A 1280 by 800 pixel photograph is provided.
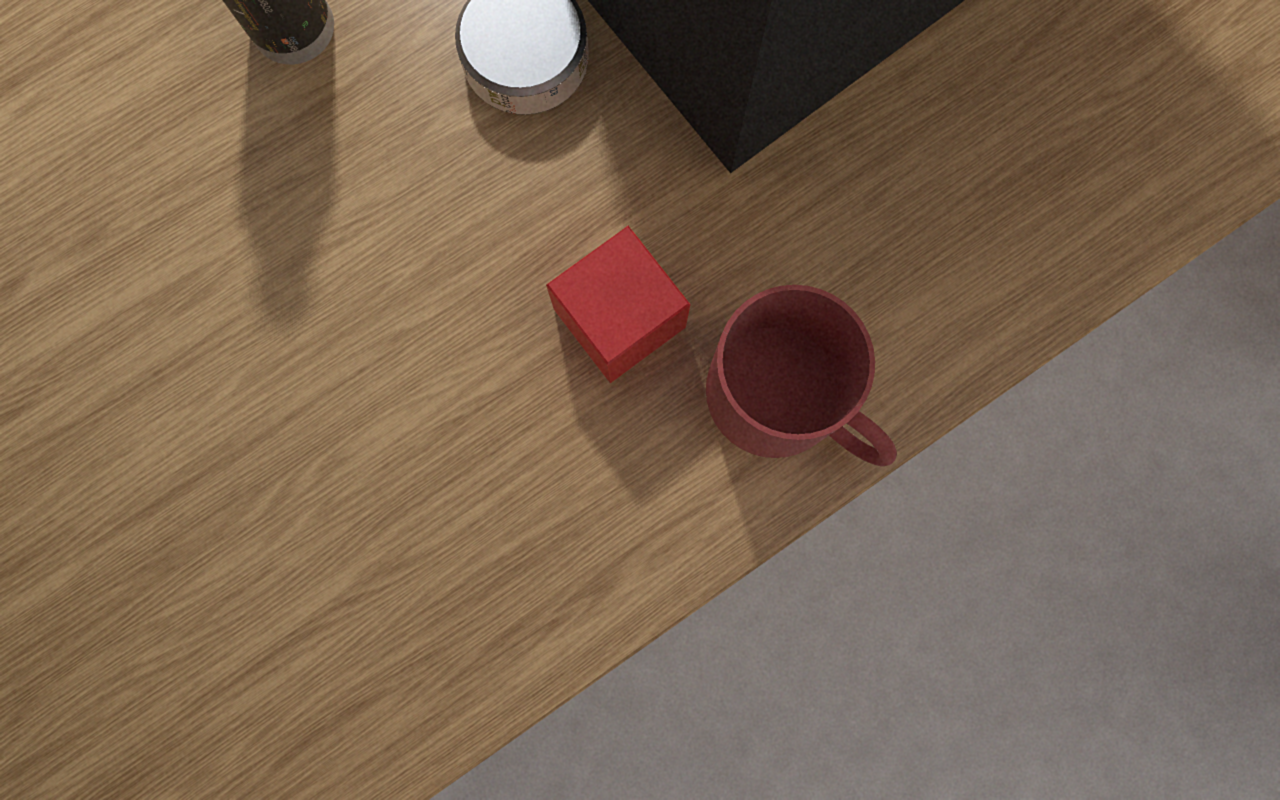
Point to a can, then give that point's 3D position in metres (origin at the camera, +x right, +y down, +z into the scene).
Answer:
[522,52], at (-0.075, -0.222, 0.648)

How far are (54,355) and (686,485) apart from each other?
413mm

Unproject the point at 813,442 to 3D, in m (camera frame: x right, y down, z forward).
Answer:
(0.099, 0.024, 0.579)

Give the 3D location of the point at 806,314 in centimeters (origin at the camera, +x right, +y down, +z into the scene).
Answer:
(10.0, -5.1, 60.7)

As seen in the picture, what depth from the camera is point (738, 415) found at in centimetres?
55.5

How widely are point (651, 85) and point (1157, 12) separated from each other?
1.147 feet

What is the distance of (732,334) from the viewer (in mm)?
613

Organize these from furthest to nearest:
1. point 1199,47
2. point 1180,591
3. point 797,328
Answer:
point 1180,591, point 1199,47, point 797,328

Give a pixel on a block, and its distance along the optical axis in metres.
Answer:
(619, 303), 0.594 metres

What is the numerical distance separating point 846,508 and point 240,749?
1113 millimetres

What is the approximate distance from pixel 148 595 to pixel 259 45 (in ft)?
1.181

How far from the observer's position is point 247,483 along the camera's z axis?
2.090ft

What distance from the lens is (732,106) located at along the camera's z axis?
59.2 cm

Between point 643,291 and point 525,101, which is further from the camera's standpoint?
point 525,101

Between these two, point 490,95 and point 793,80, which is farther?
point 490,95

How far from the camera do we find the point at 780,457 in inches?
25.19

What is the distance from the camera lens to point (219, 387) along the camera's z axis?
2.123 feet

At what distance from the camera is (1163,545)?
5.131 ft

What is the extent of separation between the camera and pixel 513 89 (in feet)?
2.115
